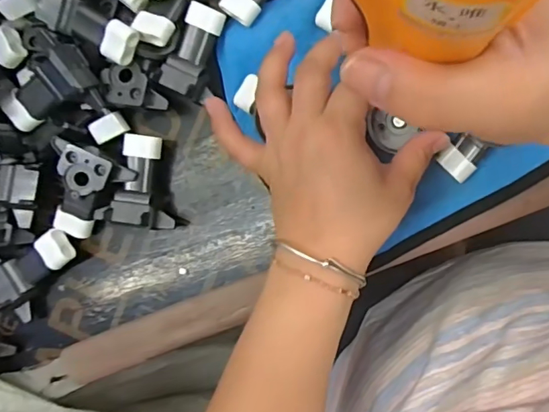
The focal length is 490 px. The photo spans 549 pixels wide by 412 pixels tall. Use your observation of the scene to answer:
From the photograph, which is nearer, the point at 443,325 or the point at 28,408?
the point at 443,325

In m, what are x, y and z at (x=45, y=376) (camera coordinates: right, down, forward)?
(-0.159, 0.124, 0.407)

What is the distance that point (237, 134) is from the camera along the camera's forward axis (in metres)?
0.302

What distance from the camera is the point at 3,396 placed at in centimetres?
39.4

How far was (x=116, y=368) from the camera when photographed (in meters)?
0.394

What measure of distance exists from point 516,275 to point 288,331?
186 millimetres

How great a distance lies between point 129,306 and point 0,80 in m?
0.181

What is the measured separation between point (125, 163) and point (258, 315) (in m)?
0.154

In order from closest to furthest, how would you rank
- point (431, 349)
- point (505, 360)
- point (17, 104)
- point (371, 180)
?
point (371, 180), point (505, 360), point (431, 349), point (17, 104)

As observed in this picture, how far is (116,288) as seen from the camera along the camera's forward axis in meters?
0.393

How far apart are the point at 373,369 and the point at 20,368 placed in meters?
0.260

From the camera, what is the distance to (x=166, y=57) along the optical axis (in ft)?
1.187

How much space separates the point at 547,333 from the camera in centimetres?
28.5

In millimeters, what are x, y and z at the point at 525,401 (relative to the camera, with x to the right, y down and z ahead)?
(143, 111, 258)

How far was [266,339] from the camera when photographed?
278 millimetres

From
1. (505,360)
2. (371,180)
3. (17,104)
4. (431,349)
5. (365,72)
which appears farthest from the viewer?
(17,104)

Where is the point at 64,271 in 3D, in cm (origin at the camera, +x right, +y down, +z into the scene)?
(-14.6, 4.7, 40.3)

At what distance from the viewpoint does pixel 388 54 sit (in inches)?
5.14

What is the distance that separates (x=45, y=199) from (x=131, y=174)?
0.221ft

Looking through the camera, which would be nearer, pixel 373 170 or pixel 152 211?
pixel 373 170

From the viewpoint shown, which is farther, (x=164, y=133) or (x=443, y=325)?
(x=164, y=133)

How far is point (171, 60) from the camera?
14.19 inches

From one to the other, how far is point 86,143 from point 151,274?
102 millimetres
